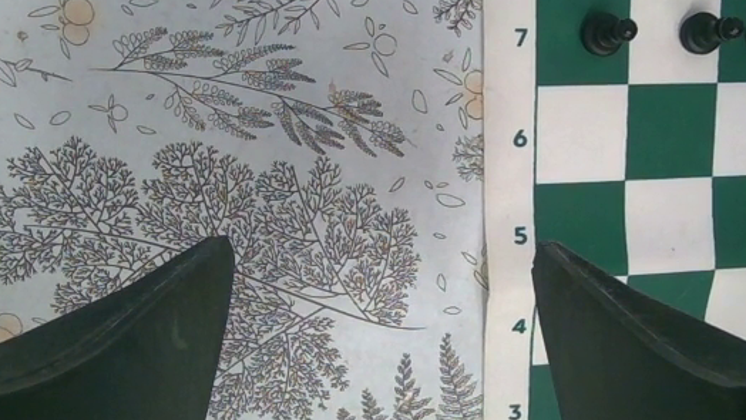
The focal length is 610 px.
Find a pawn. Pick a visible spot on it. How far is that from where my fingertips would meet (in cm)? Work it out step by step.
Where the fingertips would meet: at (385, 253), depth: about 14.9 cm
Pawn: at (607, 33), depth: about 22.0 cm
Forward = object depth - fingertip depth = 22.0 - 14.9 = 7.1 cm
Right of the fingertips: about 7.9 cm
Down from the fingertips: about -7.0 cm
Straight-line distance = sqrt(forward^2 + right^2 + down^2) = sqrt(7.1^2 + 7.9^2 + (-7.0)^2) = 12.7 cm
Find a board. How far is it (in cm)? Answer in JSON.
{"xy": [669, 151], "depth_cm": 23.9}
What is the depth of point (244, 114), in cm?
21.9
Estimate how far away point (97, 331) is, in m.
0.087
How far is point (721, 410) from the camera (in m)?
0.069
